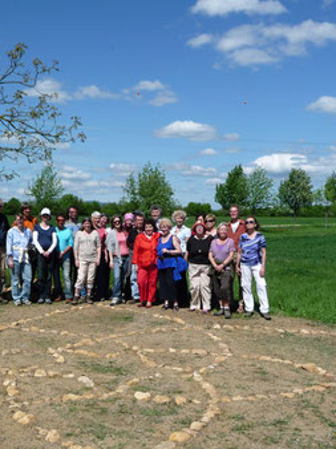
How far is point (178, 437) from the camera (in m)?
4.730
